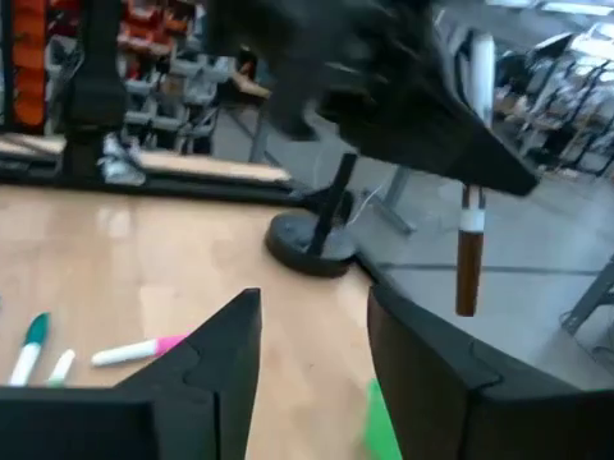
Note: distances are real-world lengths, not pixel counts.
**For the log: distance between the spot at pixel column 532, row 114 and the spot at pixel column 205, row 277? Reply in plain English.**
A straight line from the spot at pixel column 532, row 114 to the spot at pixel column 205, row 277 would be 247 inches long.

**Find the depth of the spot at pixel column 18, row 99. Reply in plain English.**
The distance from the camera to the spot at pixel column 18, row 99 is 84 inches.

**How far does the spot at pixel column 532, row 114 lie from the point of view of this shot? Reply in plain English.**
The photo places the spot at pixel column 532, row 114 at a depth of 224 inches.

